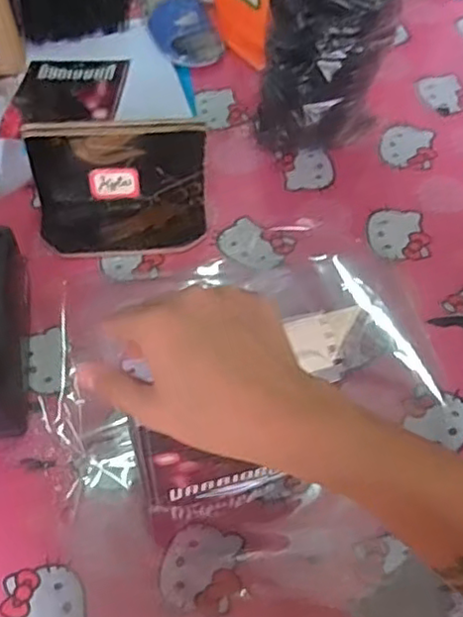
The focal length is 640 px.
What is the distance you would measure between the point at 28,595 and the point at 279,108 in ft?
2.07

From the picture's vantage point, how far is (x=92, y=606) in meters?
0.54

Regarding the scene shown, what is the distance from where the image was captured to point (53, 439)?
621 mm

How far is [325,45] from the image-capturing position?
75.5cm

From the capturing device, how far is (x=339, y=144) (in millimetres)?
890

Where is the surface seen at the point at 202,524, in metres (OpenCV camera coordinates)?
(-0.028, 0.207, 0.583)

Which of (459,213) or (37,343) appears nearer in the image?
(37,343)

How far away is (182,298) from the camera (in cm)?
33.4

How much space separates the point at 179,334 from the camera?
31.7 centimetres

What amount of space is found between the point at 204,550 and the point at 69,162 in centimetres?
45.3

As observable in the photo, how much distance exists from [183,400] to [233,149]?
62.2cm

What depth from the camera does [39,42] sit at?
0.99 meters

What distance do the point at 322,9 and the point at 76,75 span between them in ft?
1.26

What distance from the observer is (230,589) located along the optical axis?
54.8cm

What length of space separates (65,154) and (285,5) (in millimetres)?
293

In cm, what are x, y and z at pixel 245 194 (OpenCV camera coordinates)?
(1.5, -13.9, 83.4)

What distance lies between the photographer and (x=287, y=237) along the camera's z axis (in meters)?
0.79

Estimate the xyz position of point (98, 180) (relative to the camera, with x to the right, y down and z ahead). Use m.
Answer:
(-0.157, -0.145, 0.758)

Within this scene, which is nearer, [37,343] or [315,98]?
[37,343]
